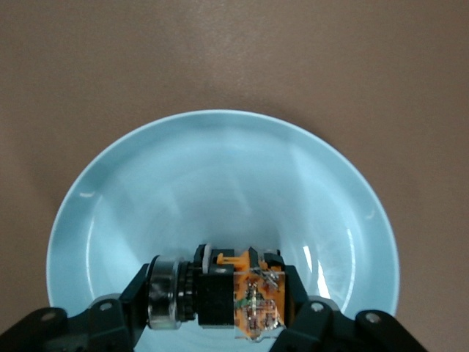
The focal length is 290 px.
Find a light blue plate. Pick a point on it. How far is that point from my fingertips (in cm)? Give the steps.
Where the fingertips would meet: pixel (219, 286), depth ≈ 16.4 cm
Light blue plate: pixel (230, 179), depth ≈ 15.7 cm
Forward = object depth - fingertip depth = 15.7 - 16.4 = -0.7 cm
Right of the fingertips ≈ 0.7 cm
Down from the fingertips ≈ -6.2 cm
Distance = √(forward² + right² + down²) = √((-0.7)² + 0.7² + (-6.2)²) = 6.3 cm
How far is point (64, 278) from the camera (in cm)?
15.7
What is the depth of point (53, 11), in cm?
14.7
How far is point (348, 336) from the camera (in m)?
0.103
